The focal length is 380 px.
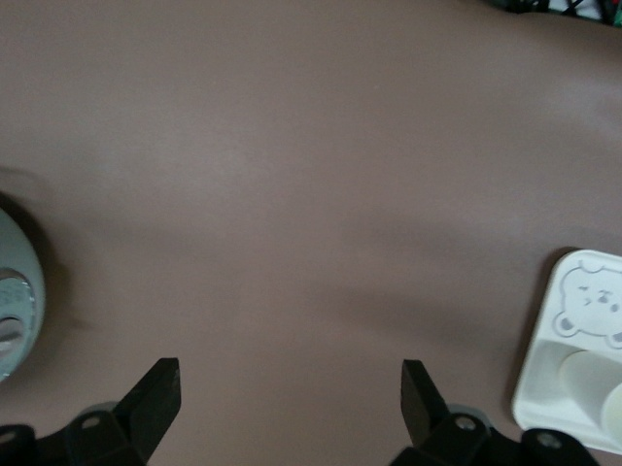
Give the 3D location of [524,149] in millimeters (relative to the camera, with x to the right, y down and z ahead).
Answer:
(232, -96, 413)

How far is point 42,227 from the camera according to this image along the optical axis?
0.433 metres

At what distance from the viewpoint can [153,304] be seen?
439 mm

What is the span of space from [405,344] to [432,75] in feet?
0.994

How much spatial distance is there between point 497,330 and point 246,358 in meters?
0.294

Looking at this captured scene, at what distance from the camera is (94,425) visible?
10.3 cm

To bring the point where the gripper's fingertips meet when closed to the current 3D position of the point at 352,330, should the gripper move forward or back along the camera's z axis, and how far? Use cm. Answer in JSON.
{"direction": "forward", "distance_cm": 27.3}

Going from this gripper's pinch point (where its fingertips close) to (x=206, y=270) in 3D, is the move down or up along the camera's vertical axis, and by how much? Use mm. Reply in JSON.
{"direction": "up", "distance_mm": 24}

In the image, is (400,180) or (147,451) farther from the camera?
(400,180)

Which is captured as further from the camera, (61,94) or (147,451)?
(61,94)

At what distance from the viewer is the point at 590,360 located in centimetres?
40.7

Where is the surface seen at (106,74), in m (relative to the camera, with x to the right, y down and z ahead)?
(-0.230, -0.181, 0.414)

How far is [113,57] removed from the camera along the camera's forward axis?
41.2cm

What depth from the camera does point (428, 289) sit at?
1.411ft

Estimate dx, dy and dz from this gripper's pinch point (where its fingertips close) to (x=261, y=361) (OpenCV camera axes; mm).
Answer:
(-51, 84, 279)

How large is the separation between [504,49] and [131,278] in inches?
19.23

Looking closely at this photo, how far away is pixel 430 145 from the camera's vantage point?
414 mm

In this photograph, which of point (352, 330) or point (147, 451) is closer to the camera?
point (147, 451)

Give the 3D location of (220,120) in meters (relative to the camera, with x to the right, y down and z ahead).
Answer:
(-0.104, -0.129, 0.416)

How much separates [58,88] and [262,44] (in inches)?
9.20

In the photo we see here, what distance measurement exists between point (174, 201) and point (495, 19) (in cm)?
40.3

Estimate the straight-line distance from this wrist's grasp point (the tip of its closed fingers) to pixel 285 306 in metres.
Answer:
0.273

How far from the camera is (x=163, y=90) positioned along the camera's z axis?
0.414 metres

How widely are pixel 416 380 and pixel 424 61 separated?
37.5cm

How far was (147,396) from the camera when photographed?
123 mm
